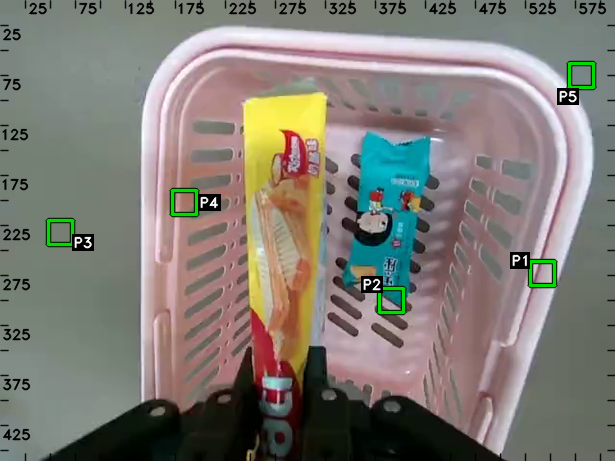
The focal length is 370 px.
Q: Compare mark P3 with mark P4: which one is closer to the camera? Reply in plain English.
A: That would be mark P4.
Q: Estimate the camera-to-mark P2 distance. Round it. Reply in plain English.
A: I'd say 33 centimeters.
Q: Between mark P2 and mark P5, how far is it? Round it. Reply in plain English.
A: About 22 centimeters.
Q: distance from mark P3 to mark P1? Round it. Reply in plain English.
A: approx 46 centimeters
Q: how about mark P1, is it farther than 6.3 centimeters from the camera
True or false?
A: true
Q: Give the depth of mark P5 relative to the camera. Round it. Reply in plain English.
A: 26 centimeters.
